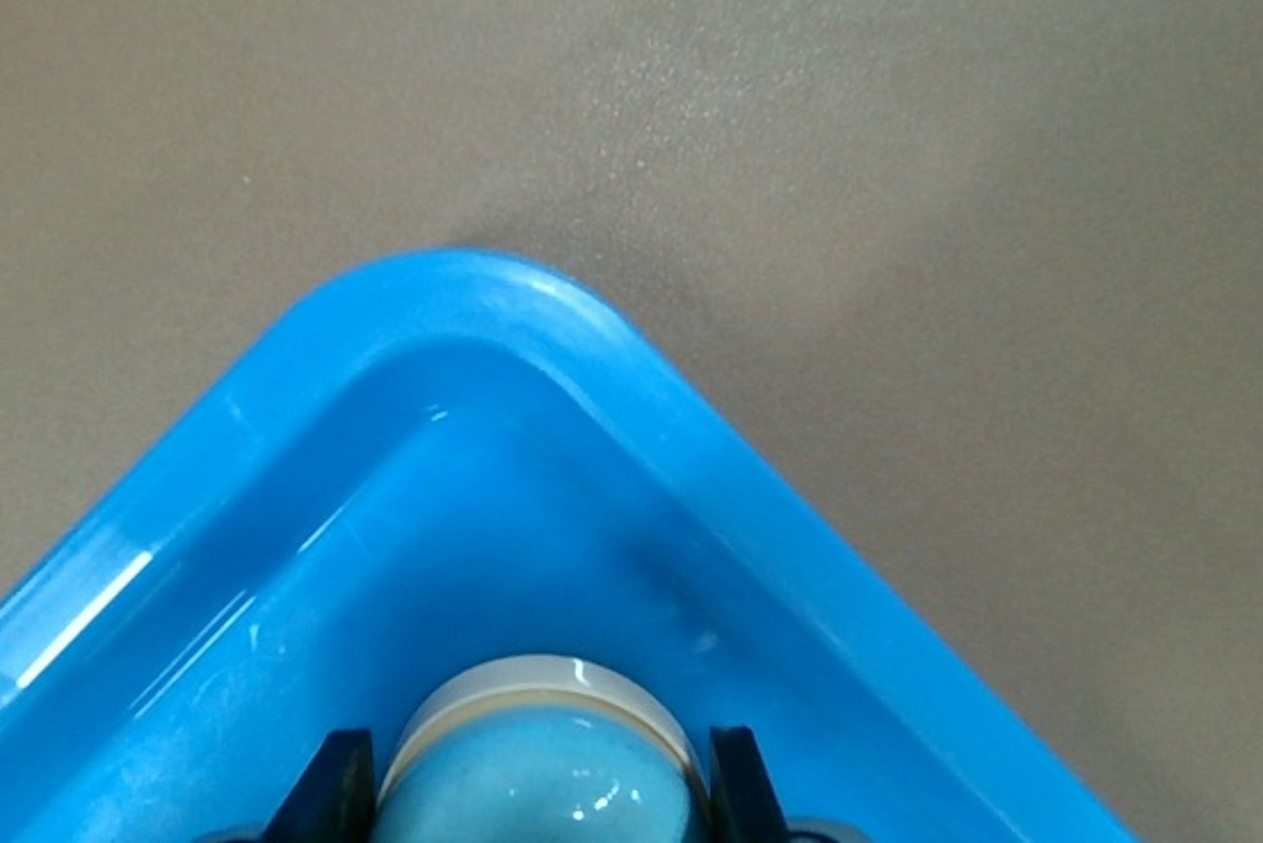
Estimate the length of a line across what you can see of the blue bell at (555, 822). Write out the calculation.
Physical size ≈ 5.0 cm
Opposite edges: (375, 822), (709, 822)
Apparent size = 709 - 375 = 334 px
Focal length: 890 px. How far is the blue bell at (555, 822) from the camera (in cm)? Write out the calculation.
Depth = focal length · physical size / apparent size = 890 · 5.0 / 334 = 13.3 cm
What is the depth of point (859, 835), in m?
0.146
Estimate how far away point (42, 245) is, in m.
0.160
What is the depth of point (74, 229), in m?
0.160
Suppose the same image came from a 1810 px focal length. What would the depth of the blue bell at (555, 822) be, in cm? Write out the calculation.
Depth = focal length · physical size / apparent size = 1810 · 5.0 / 334 = 27.1 cm
